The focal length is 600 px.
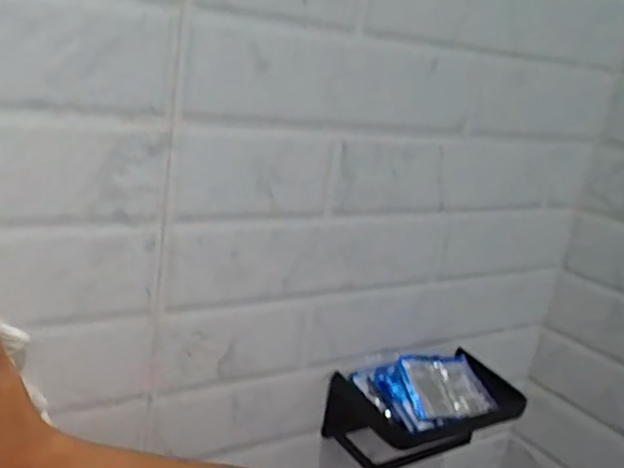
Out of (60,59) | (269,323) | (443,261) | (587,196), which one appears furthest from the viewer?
(587,196)

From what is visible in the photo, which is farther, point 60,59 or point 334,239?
point 334,239

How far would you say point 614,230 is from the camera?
70.2cm

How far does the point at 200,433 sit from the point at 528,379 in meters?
0.46

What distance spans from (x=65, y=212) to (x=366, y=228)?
10.74 inches

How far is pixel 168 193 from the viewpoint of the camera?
0.43 metres

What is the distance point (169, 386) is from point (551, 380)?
0.49 m

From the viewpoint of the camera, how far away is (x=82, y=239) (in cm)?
40.5

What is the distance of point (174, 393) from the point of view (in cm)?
49.0

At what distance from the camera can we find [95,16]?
0.36 metres

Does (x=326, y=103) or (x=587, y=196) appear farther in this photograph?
(x=587, y=196)

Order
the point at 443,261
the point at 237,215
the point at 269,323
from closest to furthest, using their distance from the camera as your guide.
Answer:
the point at 237,215 < the point at 269,323 < the point at 443,261

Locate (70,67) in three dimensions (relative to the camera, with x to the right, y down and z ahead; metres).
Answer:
(-0.153, -0.106, 0.367)

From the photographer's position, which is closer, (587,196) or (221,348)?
(221,348)

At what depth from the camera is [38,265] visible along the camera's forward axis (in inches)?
15.54

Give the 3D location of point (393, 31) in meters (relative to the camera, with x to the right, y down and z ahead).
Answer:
(0.064, -0.163, 0.498)

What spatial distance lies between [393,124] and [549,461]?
488 millimetres

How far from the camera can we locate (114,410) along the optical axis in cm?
46.9

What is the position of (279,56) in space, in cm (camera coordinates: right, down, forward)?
(-2.6, -13.4, 45.5)

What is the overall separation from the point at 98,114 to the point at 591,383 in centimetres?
62.2

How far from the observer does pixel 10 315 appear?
39.4 centimetres

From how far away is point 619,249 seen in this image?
2.276ft

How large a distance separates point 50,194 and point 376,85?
27.6 centimetres
